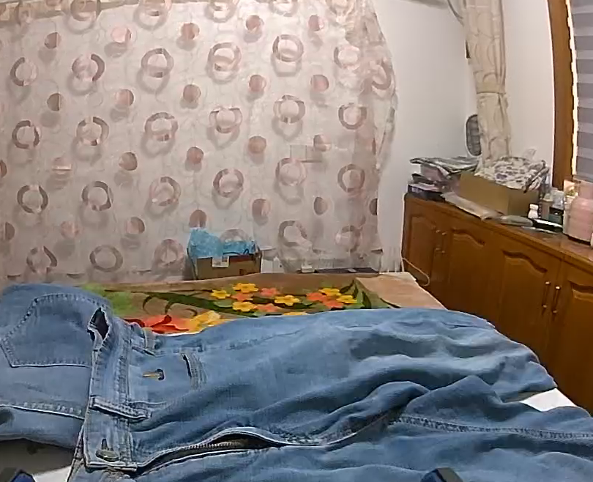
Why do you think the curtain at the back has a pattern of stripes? It has circles and rings, not stripes.
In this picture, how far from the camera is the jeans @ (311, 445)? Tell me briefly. 1.1 feet.
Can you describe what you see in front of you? A blue denim garment is spread out in front of a flowered blanket, with a patterned curtain behind and a wooden cabinet holding assorted items on the right.
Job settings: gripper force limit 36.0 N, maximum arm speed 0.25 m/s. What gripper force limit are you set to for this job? The gripper force limit is 36.0 N.
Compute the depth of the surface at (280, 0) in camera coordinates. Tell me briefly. It's about 6.8 feet away.
